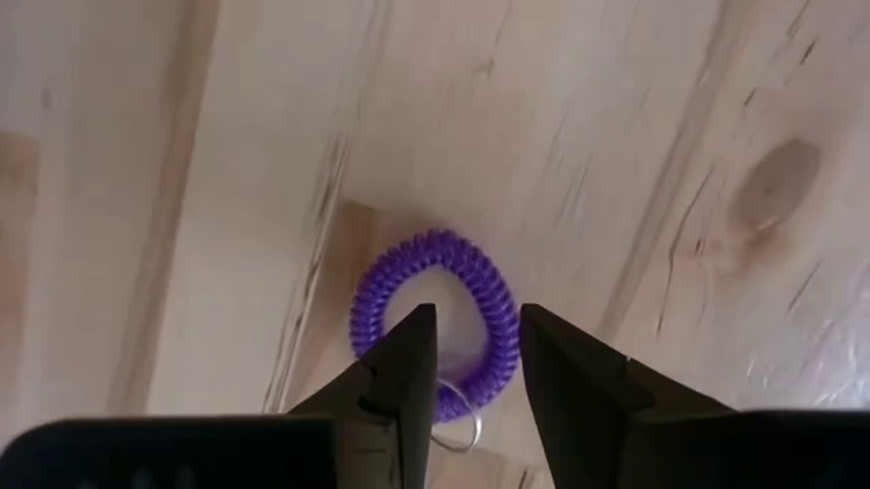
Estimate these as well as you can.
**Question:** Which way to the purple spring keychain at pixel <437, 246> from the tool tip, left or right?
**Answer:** left

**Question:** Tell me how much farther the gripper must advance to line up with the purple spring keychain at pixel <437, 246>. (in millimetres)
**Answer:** 14

